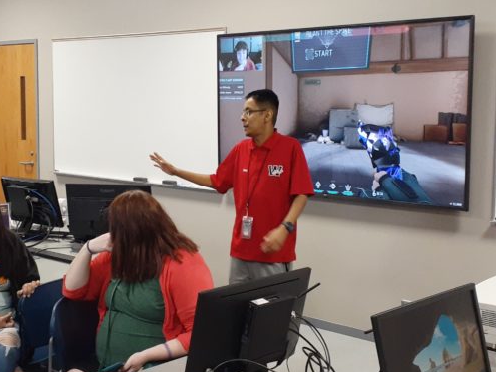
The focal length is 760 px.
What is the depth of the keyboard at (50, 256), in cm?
445.7
